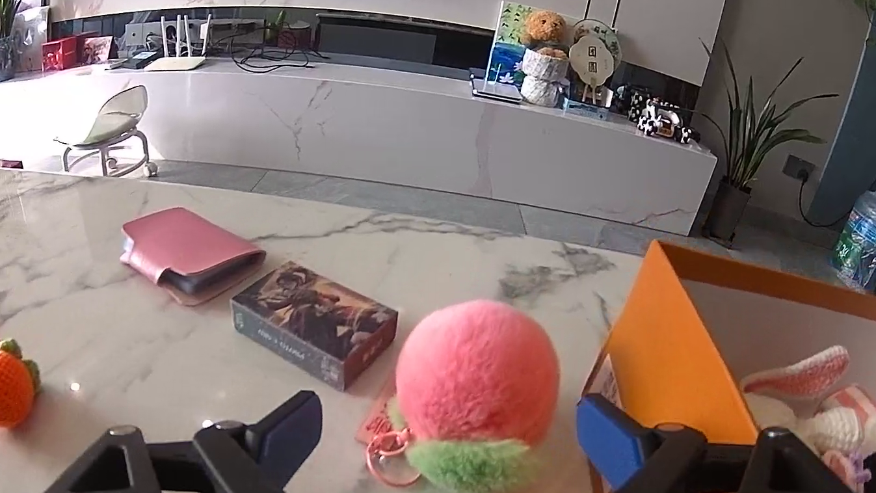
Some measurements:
(1) Filling the blank in 'the pink wallet is to the ___ of the fluffy pink ball', which word makes it false, right or left?
Solution: Right
(2) If the picture were mirrored top-to-bottom, would the fluffy pink ball then sit nearer the bottom edge than the pink wallet?
Solution: No
(3) Which side of the pink wallet is the inner side, facing the fluffy pink ball, in the image, right or left?
Solution: Right
(4) When a scanner sweeps this picture from top to bottom, does it reach the fluffy pink ball earlier than the pink wallet?
Solution: No
(5) Should a centred tool travel towards or away from the right side of the frame to grab the orange cardboard box seen at [700, 322]?
Solution: Towards
